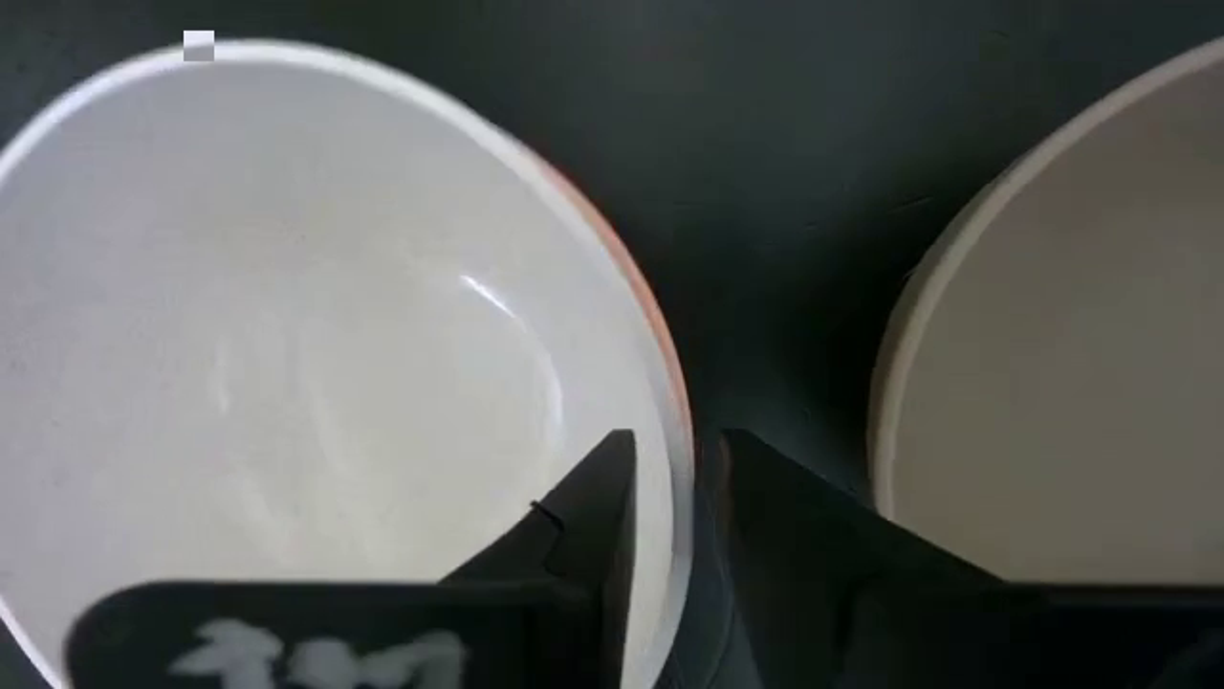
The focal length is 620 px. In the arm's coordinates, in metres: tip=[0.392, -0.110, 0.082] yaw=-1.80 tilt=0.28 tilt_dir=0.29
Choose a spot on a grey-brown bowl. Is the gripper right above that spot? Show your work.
Grey-brown bowl: pixel (1052, 345)
Going straight down, the gripper lands at: (680, 387)
Gap right in the image ≈ 0.101 m
Gap up in the image ≈ 0.012 m
Image right, in the arm's axes = (cos(yaw), sin(yaw)) = (cos(-1.80), sin(-1.80)) = (-0.227, -0.974)
Image up, in the arm's axes = (-sin(yaw), cos(yaw)) = (0.974, -0.227)
Move = gap right × image right + gap up × image up = 0.101 × (-0.227, -0.974) + 0.012 × (0.974, -0.227) = (-0.011, -0.101) m
New position = tip + move = (0.392, -0.110) + (-0.011, -0.101) = (0.381, -0.211) m
Length of the move = √((-0.011)² + (-0.101)²) = 0.102 m
Lined up (within 0.02 m)? 0.102 ≥ 0.02, so no
